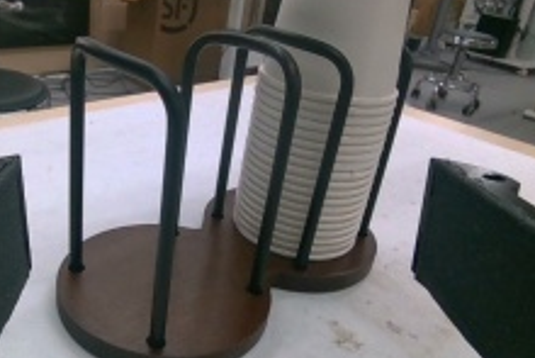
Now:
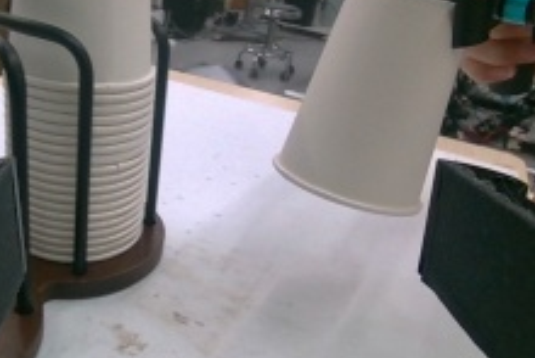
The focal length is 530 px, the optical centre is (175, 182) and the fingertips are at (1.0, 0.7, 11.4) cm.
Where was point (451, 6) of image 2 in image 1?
out of view
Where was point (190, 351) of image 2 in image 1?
out of view
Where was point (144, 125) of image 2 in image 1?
[381, 140]
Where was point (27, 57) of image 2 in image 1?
[301, 68]
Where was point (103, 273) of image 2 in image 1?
[320, 273]
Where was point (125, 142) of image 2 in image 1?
[363, 154]
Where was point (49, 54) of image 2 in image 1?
[312, 67]
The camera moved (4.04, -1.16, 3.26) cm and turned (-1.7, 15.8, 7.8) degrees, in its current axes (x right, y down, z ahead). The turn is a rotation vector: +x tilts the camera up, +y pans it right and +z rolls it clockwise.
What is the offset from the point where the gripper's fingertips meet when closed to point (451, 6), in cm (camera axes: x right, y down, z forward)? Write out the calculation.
Same point in image 1: out of view, so can't triangulate
Depth by eye ≈ 22.1 cm
Right of the camera = (x − centre x) × depth ÷ focal length = (451 − 175) × 22.1 ÷ 530 = 11.5 cm
Down from the camera = (y − centre y) × depth ÷ focal length = (6 − 182) × 22.1 ÷ 530 = -7.3 cm
Offset = (right, down, depth) − fingertips = (11.5, -7.3, 22.1) − (1.0, 0.7, 11.4) = (10.5, -8.0, 10.7) cm
Would closing now pinch that exact spot? no
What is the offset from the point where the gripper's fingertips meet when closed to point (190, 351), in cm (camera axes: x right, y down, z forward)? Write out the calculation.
Same point in image 1: out of view, so can't triangulate
Depth by eye ≈ 24.2 cm
Right of the camera = (x − centre x) × depth ÷ focal length = (190 − 175) × 24.2 ÷ 530 = 0.7 cm
Down from the camera = (y − centre y) × depth ÷ focal length = (351 − 182) × 24.2 ÷ 530 = 7.7 cm
Offset = (right, down, depth) − fingertips = (0.7, 7.7, 24.2) − (1.0, 0.7, 11.4) = (-0.3, 7.0, 12.8) cm
Would closing now pinch that exact spot? no
